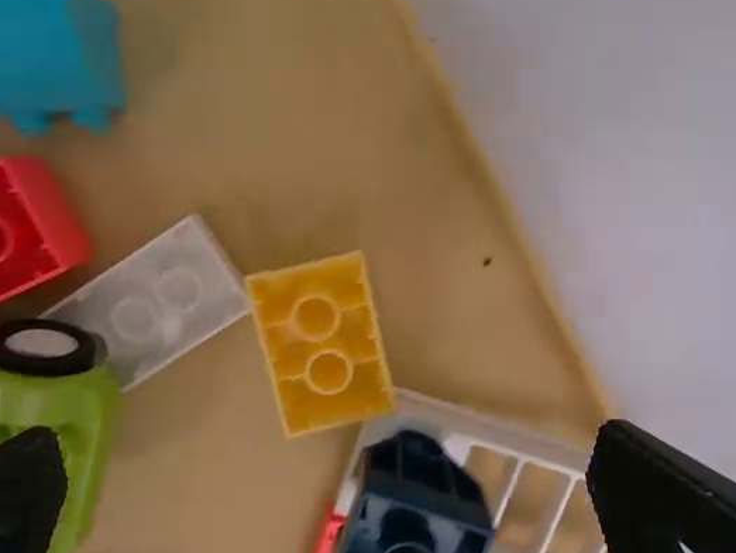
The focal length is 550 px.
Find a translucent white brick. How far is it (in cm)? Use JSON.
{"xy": [155, 298], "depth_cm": 15.6}
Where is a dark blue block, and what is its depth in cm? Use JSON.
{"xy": [411, 524], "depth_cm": 13.0}
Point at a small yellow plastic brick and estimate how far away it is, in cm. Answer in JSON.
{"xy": [322, 343], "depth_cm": 14.8}
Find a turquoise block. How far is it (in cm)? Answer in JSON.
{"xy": [34, 45], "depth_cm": 12.5}
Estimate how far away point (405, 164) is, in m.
0.16
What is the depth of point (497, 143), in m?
0.17
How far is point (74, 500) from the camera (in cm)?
13.9
